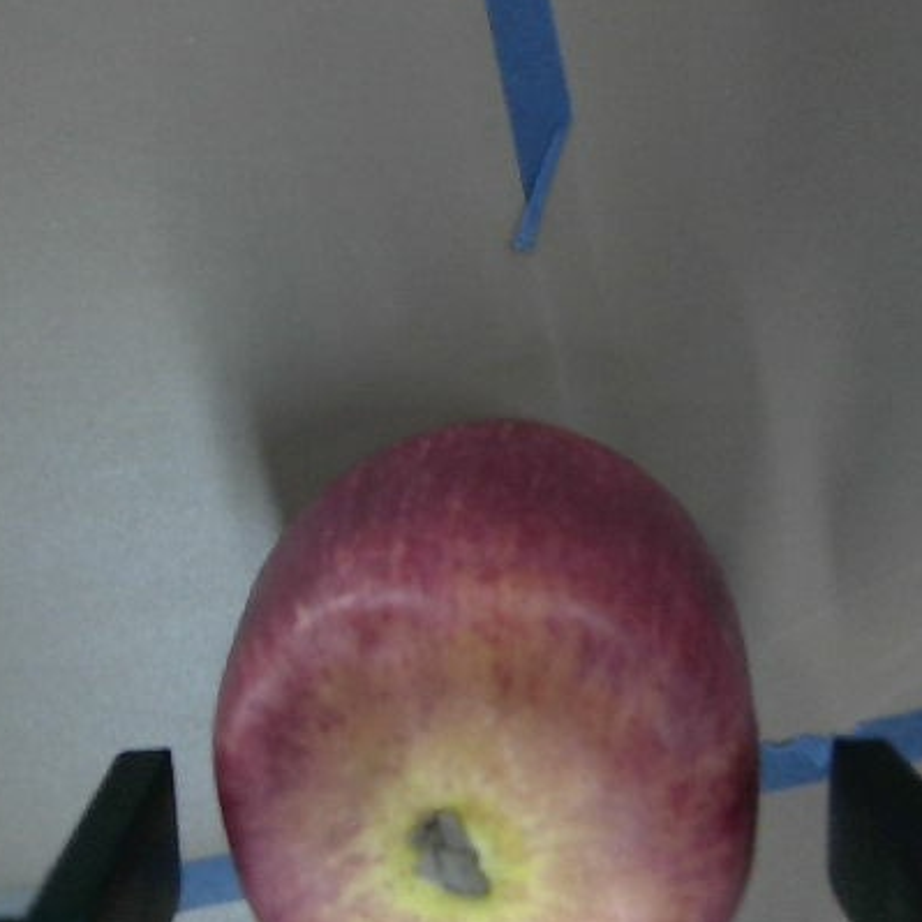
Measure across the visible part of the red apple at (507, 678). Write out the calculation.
Real size ≈ 6.5 cm
Edge pixels: (225, 678), (747, 678)
Size in pixels = 747 − 225 = 522 px
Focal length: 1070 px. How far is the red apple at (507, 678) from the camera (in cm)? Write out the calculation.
Depth = focal length × real size / size in pixels = 1070 × 6.5 / 522 = 13.3 cm
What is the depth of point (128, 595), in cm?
18.5
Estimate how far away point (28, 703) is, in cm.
19.0
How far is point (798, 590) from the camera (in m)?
0.183
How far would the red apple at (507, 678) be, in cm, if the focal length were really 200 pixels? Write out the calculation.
Depth = focal length × real size / size in pixels = 200 × 6.5 / 522 = 2.5 cm
